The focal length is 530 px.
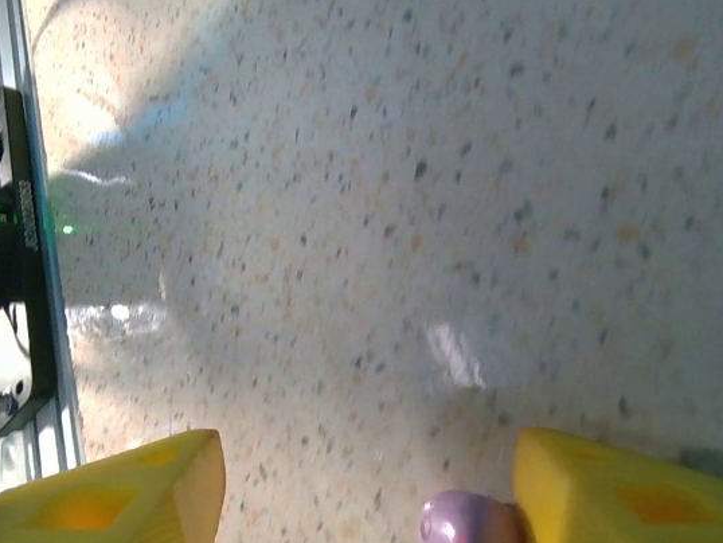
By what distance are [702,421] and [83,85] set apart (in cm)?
28.1

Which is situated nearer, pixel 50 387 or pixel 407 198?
pixel 407 198

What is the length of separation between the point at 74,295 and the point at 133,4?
5.21 inches

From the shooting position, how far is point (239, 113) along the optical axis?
0.17 metres

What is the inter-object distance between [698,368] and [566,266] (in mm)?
27

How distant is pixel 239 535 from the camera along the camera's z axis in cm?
15.2

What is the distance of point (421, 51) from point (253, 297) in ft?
0.27

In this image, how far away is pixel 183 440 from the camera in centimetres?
8.5

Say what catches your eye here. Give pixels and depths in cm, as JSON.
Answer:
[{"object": "lilac earbud", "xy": [471, 536], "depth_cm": 9.2}]

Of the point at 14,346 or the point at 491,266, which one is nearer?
the point at 491,266

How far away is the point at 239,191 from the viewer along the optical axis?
164mm

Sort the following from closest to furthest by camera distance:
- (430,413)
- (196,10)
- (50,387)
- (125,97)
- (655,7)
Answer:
1. (655,7)
2. (430,413)
3. (196,10)
4. (125,97)
5. (50,387)

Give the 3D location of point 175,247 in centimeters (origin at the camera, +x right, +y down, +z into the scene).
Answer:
(-6.6, -0.8, 18.7)

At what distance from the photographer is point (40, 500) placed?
68 mm

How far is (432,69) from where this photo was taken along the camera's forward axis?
0.394ft

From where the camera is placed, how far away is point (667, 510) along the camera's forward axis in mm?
71

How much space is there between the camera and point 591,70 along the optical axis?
0.10m

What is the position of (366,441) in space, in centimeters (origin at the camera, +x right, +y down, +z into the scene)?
(0.1, 4.0, 12.4)
